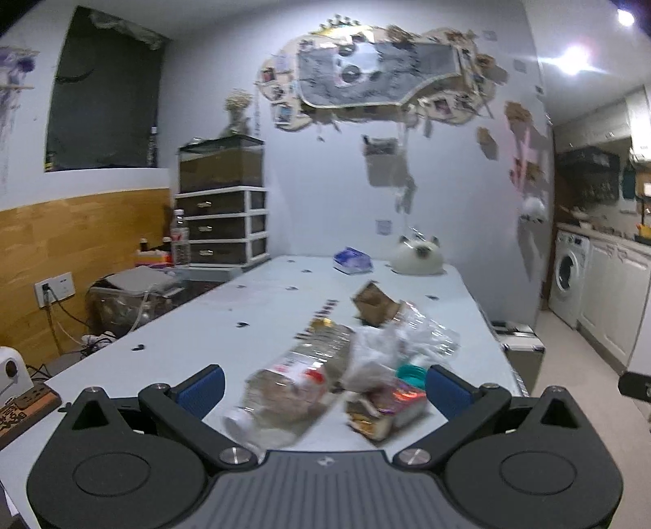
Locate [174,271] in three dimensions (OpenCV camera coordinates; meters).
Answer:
(-0.567, -0.097, 1.047)

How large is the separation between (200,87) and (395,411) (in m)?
1.552

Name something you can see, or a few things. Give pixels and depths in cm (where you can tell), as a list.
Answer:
- red-orange wrapper [387, 407]: 31.1 cm
- long white table [228, 326]: 58.8 cm
- power strip [25, 401]

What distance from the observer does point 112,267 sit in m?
1.036

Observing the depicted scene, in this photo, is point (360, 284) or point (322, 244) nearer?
point (360, 284)

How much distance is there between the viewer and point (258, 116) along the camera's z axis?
1110mm

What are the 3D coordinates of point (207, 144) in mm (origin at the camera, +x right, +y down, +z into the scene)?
(-452, -590, 1003)

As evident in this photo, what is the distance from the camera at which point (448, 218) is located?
41.21 inches

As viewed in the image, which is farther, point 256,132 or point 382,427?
point 256,132

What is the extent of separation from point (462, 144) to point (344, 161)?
0.464m

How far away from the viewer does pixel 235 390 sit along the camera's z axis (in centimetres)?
38.4

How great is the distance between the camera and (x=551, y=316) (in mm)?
2402

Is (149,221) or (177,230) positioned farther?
(149,221)

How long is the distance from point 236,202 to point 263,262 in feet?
0.899

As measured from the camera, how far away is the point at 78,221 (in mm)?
842

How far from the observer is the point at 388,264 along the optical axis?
108.1 centimetres

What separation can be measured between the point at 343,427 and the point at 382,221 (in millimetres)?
939

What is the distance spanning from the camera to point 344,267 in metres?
0.970
